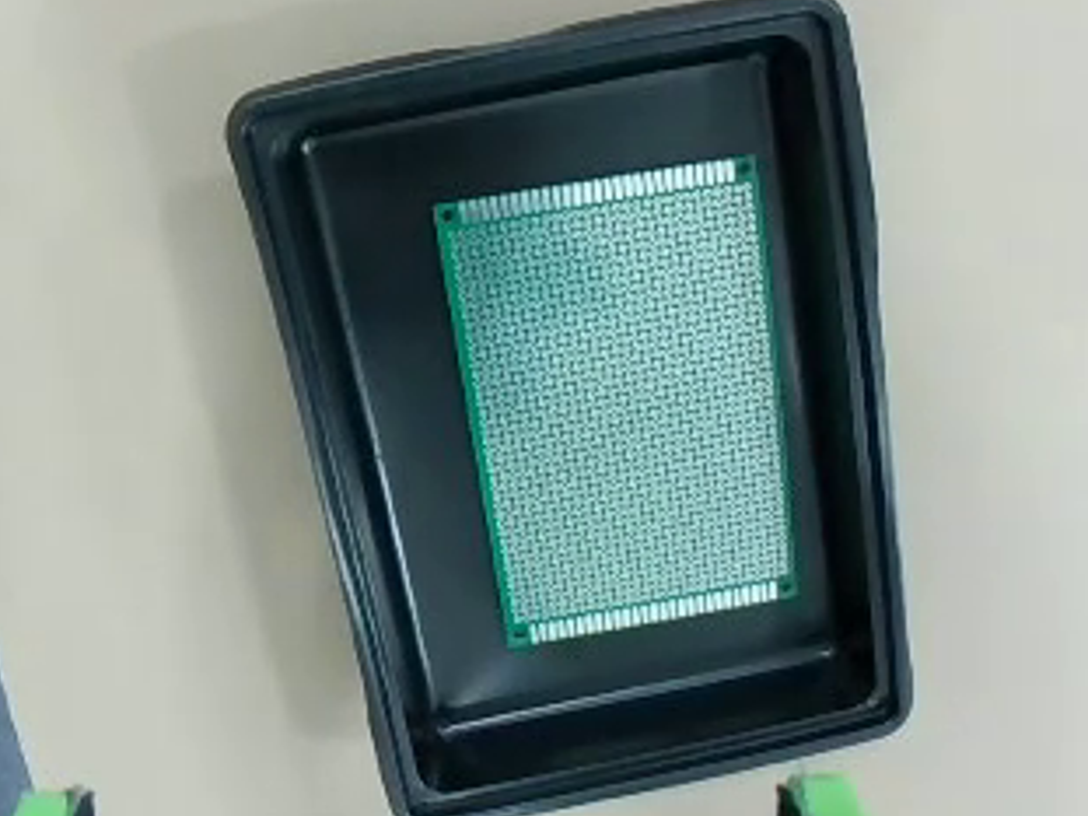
teleop here, will the tray fit between the pads at 20 cm open? Answer yes or no.
Yes.
How far away does the tray sit from the point where this was shot, in cm?
28.1 cm.
